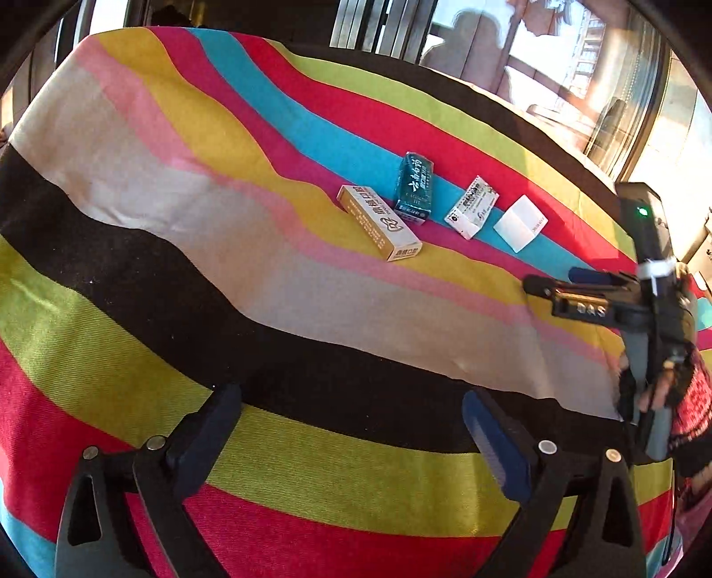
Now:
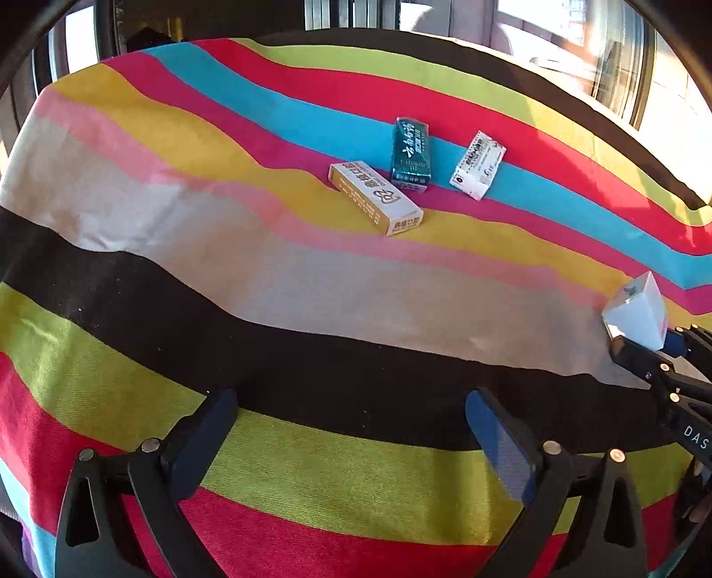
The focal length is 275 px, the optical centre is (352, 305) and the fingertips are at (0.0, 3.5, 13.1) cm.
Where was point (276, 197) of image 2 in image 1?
[290, 207]
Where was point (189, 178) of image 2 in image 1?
[213, 171]
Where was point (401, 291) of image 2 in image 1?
[399, 312]
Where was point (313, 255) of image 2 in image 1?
[321, 268]
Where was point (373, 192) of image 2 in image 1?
[380, 219]
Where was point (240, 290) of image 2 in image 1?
[253, 290]
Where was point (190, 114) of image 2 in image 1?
[219, 105]
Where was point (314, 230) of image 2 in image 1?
[323, 245]
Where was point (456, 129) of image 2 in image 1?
[457, 171]
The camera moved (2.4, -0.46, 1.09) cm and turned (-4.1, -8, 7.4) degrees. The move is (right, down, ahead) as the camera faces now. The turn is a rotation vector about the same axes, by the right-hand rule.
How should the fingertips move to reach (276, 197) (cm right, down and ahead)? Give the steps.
Same point in image 1: (290, 207)
Lens distortion: small
Corrected for the turn = (290, 207) rotated by (4.1, 8, -7.4) degrees = (315, 193)
Shift in x = 315 - 276 = 39 px
Pixels from centre = 315 - 352 = -37 px
Depth = (focal length * move right - pixels from centre * move ahead) / shift = (275 * 2.4 - (-37) * 1.09) / 39 = (660 - (-40.33)) / 39 = 700.33 / 39 = 18.0 cm
Right of the camera: about -5.4 cm
Down from the camera: about -7.7 cm
From the fingertips = (right, down, depth) - fingertips = (-5.4, -7.7, 18.0) - (0.0, 3.5, 13.1) = (-5.4, -11.2, 4.9) cm
If I closed now, would that point be between the fingertips? no
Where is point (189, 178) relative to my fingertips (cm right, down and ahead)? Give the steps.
Same point in image 1: (213, 171)
Lens distortion: too large to triangulate
Depth by eye: about 14.0 cm
Right of the camera: about -10.4 cm
Down from the camera: about -8.2 cm
From the fingertips = (right, down, depth) - fingertips = (-10.4, -8.2, 14.0) - (0.0, 3.5, 13.1) = (-10.4, -11.7, 0.9) cm
If I closed now, would that point be between the fingertips? no
